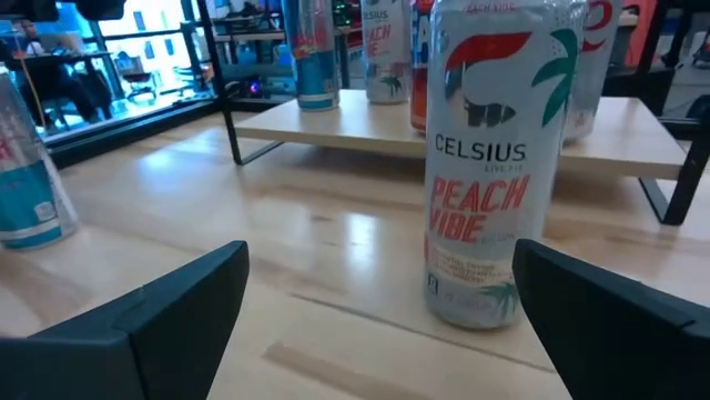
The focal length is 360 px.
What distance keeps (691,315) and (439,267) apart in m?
0.12

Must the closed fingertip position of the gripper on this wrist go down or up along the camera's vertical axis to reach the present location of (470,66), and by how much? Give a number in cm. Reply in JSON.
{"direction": "up", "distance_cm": 6.9}

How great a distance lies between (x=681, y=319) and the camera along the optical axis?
6.5cm

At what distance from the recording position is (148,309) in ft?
0.21

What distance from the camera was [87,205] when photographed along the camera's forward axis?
0.36m

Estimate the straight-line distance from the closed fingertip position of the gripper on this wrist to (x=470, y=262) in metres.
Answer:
0.07

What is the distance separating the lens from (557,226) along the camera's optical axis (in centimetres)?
27.7

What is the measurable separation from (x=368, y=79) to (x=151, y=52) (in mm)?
4078

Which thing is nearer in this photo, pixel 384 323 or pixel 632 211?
pixel 384 323

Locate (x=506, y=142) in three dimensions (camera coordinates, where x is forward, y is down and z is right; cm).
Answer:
(13.9, -2.3, 5.8)

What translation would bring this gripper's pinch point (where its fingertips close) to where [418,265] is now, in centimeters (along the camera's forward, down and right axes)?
(13.9, 2.4, 3.2)

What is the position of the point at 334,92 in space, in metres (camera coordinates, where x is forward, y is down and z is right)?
(0.422, -0.129, -0.025)

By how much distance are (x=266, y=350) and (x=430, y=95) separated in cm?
15.3

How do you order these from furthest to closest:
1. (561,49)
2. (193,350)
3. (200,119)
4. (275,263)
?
(200,119) → (275,263) → (561,49) → (193,350)

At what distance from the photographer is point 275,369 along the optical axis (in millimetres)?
182

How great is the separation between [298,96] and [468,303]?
32.6 centimetres

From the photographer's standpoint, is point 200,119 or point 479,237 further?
point 200,119

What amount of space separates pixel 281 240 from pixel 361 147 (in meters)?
0.12

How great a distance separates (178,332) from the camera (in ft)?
0.23

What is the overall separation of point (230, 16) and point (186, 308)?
13.107 ft

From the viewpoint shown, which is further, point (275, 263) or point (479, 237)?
point (275, 263)

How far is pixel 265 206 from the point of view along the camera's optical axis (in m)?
0.34

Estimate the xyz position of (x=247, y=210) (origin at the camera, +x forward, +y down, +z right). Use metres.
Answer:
(0.329, 0.006, -0.098)

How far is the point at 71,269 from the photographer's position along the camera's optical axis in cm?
26.8

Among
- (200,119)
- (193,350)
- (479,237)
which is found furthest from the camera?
(200,119)

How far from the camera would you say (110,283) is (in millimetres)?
250

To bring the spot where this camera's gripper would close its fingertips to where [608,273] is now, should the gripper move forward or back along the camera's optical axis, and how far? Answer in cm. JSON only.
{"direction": "back", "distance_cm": 2.4}
